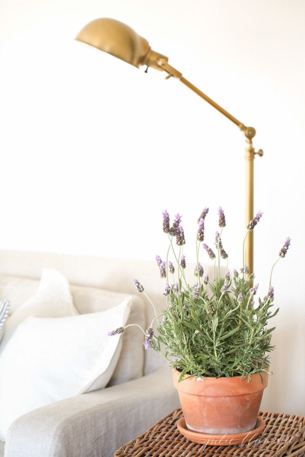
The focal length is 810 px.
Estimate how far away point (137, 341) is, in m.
2.23
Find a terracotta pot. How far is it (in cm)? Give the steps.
Position in the image: (220, 402)
Edges: (181, 403), (259, 402)
Size in pixels = √((259 − 181)² + (403 − 402)²) = 78 px
True size ≈ 16.6 cm
Distance from the camera = focal length × true size ÷ size in pixels = 810 × 16.6 ÷ 78 = 172.4 cm
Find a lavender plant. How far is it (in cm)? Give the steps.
Position in the image: (211, 312)
Edges: (178, 213), (226, 377)
Size in pixels = √((226 − 178)² + (377 − 213)²) = 171 px
True size ≈ 36.0 cm
Distance from the camera = focal length × true size ÷ size in pixels = 810 × 36.0 ÷ 171 = 170.5 cm
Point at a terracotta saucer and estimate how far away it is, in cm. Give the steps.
Position in the image: (221, 437)
Edges: (181, 432), (260, 433)
Size in pixels = √((260 − 181)² + (433 − 432)²) = 79 px
True size ≈ 16.8 cm
Distance from the camera = focal length × true size ÷ size in pixels = 810 × 16.8 ÷ 79 = 172.3 cm
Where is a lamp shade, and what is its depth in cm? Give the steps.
Position in the image: (116, 40)
Edges: (83, 27), (147, 53)
Size in pixels = √((147 − 83)² + (53 − 27)²) = 69 px
True size ≈ 16.6 cm
Distance from the camera = focal length × true size ÷ size in pixels = 810 × 16.6 ÷ 69 = 194.9 cm
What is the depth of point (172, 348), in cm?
173.3
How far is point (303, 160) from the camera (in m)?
2.25
